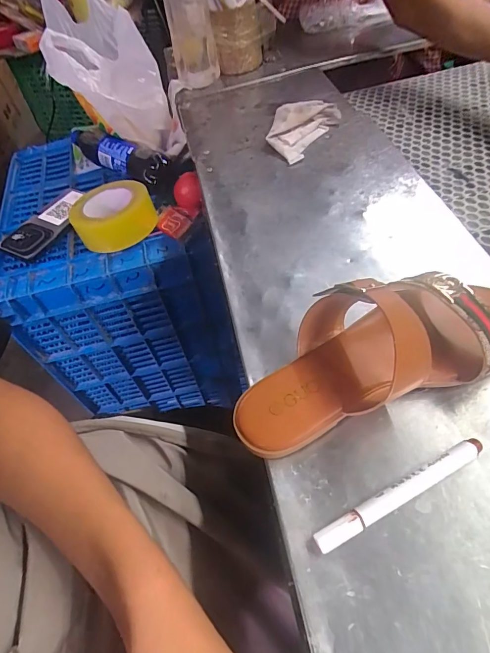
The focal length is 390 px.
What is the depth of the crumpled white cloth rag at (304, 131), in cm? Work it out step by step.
Opposite edges: (331, 103), (280, 155)
True span across the line of sight ≈ 9.9 cm
Span in pixels = √((331 − 280)² + (155 − 103)²) = 73 px
Depth = focal length × true span ÷ span in pixels = 390 × 9.9 ÷ 73 = 52.9 cm
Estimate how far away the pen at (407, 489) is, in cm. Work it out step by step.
Opposite edges: (316, 547), (481, 442)
True span across the line of sight ≈ 12.6 cm
Span in pixels = √((481 − 316)² + (547 − 442)²) = 196 px
Depth = focal length × true span ÷ span in pixels = 390 × 12.6 ÷ 196 = 25.1 cm
